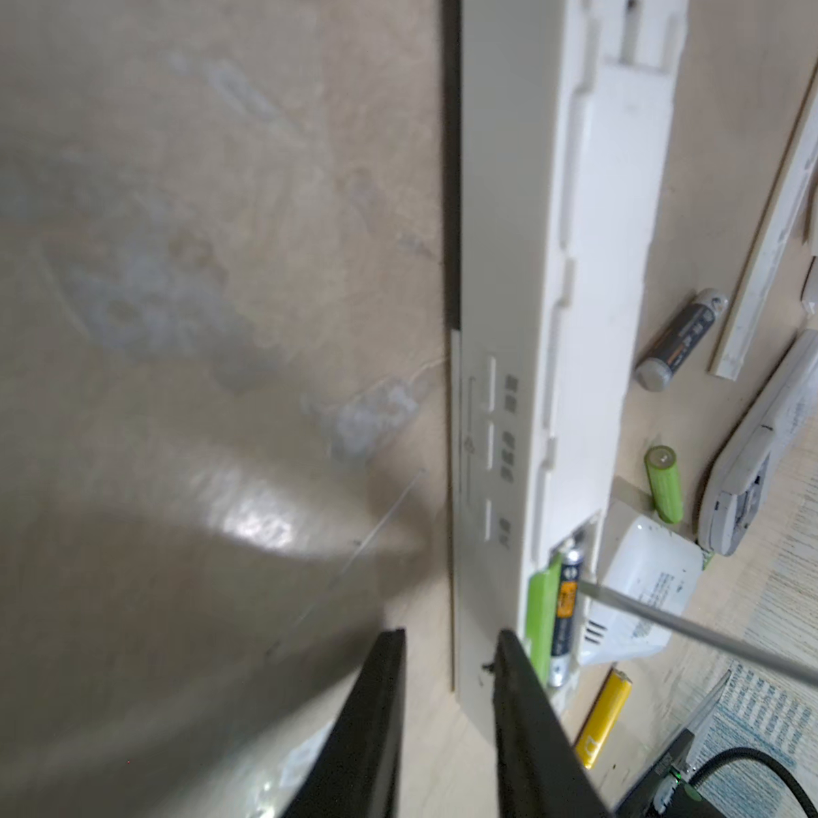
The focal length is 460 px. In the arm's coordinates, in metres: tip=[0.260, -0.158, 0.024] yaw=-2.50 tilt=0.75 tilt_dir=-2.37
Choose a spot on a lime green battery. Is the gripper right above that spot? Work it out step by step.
Lime green battery: at (542, 615)
Where the gripper would land: (407, 622)
Error right in the picture ≈ 0.017 m
Error up in the picture ≈ 0.009 m
Picture right, in the arm's axes = (cos(yaw), sin(yaw)) = (cos(-2.50), sin(-2.50)) = (-0.801, -0.598)
Picture up, in the arm's axes = (-sin(yaw), cos(yaw)) = (0.598, -0.801)
Move = error right × picture right + error up × picture up = 0.017 × (-0.801, -0.598) + 0.009 × (0.598, -0.801) = (-0.008, -0.017) m
New position = tip + move = (0.260, -0.158) + (-0.008, -0.017) = (0.252, -0.175) m
Length of the move = √((-0.008)² + (-0.017)²) = 0.019 m
Lined up (within 0.02 m)? 0.019 < 0.02, so yes
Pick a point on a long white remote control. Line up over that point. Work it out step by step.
Long white remote control: at (556, 297)
Where the gripper would land: (407, 622)
Error right in the picture ≈ 0.013 m
Error up in the picture ≈ 0.069 m
Picture right, in the arm's axes = (cos(yaw), sin(yaw)) = (cos(-2.50), sin(-2.50)) = (-0.801, -0.598)
Picture up, in the arm's axes = (-sin(yaw), cos(yaw)) = (0.598, -0.801)
Move = error right × picture right + error up × picture up = 0.013 × (-0.801, -0.598) + 0.069 × (0.598, -0.801) = (0.031, -0.063) m
New position = tip + move = (0.260, -0.158) + (0.031, -0.063) = (0.291, -0.221) m
Length of the move = √(0.031² + (-0.063)²) = 0.070 m
Already lined up (within 0.02 m)? 0.070 ≥ 0.02, so no
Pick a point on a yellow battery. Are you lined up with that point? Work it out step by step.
Yellow battery: at (604, 720)
Where the gripper would land: (407, 622)
Error right in the picture ≈ 0.111 m
Error up in the picture ≈ -0.134 m
Picture right, in the arm's axes = (cos(yaw), sin(yaw)) = (cos(-2.50), sin(-2.50)) = (-0.801, -0.598)
Picture up, in the arm's axes = (-sin(yaw), cos(yaw)) = (0.598, -0.801)
Move = error right × picture right + error up × picture up = 0.111 × (-0.801, -0.598) + (-0.134) × (0.598, -0.801) = (-0.169, 0.041) m
New position = tip + move = (0.260, -0.158) + (-0.169, 0.041) = (0.091, -0.117) m
Length of the move = √((-0.169)² + 0.041²) = 0.174 m
Lined up (within 0.02 m)? 0.174 ≥ 0.02, so no
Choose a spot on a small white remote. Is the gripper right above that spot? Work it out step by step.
Small white remote: at (743, 480)
Where the gripper would land: (407, 622)
Error right in the picture ≈ 0.188 m
Error up in the picture ≈ -0.036 m, after correcting for the viewing angle (in raw pixels, the point is above the landing spot)
Picture right, in the arm's axes = (cos(yaw), sin(yaw)) = (cos(-2.50), sin(-2.50)) = (-0.801, -0.598)
Picture up, in the arm's axes = (-sin(yaw), cos(yaw)) = (0.598, -0.801)
Move = error right × picture right + error up × picture up = 0.188 × (-0.801, -0.598) + (-0.036) × (0.598, -0.801) = (-0.172, -0.084) m
New position = tip + move = (0.260, -0.158) + (-0.172, -0.084) = (0.088, -0.242) m
Length of the move = √((-0.172)² + (-0.084)²) = 0.191 m
Lined up (within 0.02 m)? 0.191 ≥ 0.02, so no
